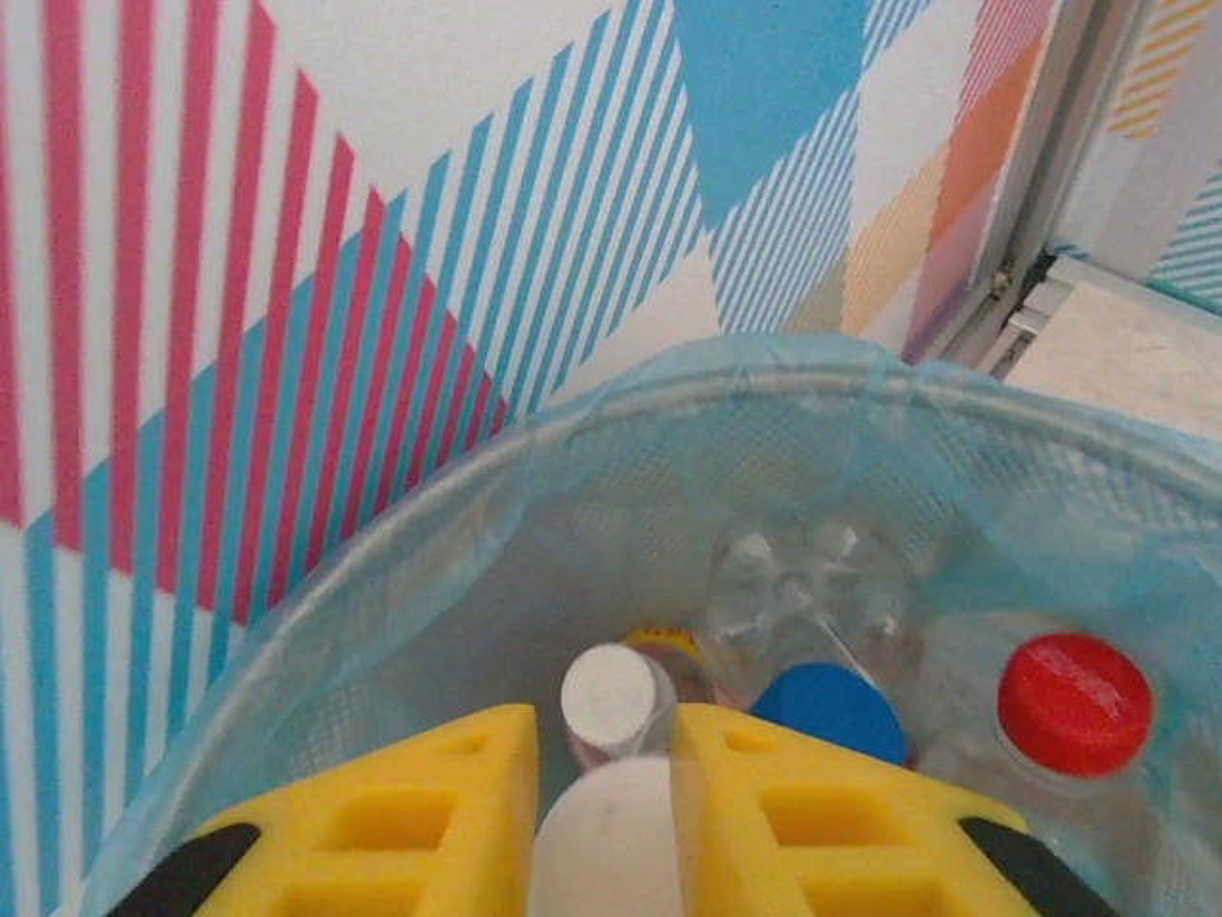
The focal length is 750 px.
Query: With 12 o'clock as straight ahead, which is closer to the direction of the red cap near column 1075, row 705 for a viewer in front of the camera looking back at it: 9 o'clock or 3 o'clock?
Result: 9 o'clock
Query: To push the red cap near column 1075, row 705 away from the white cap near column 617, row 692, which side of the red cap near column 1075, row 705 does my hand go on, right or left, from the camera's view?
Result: left
